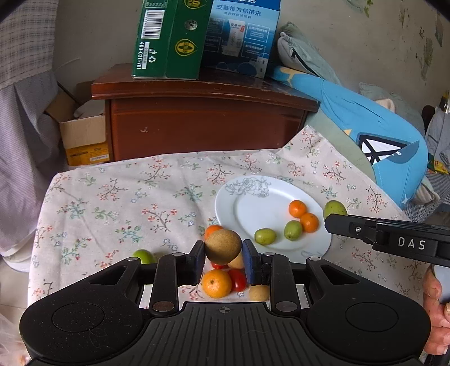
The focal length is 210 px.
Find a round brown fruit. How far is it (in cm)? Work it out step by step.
Location: (224, 245)
Endpoints: (208, 259), (236, 233)
Span in pixels = sqrt((236 - 208)**2 + (259 - 233)**2) = 38 px
True span ~ 2.6 cm
Depth = focal length * true span / span in pixels = 210 * 2.6 / 38 = 14.4 cm
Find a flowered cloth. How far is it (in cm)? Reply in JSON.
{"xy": [112, 197], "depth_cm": 31.7}
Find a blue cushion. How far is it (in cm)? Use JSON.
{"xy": [380, 132], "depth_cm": 32.1}
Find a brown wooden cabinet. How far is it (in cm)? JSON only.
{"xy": [202, 127], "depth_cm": 41.0}
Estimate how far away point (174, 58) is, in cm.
28.9
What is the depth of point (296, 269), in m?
0.10
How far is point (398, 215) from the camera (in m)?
0.31
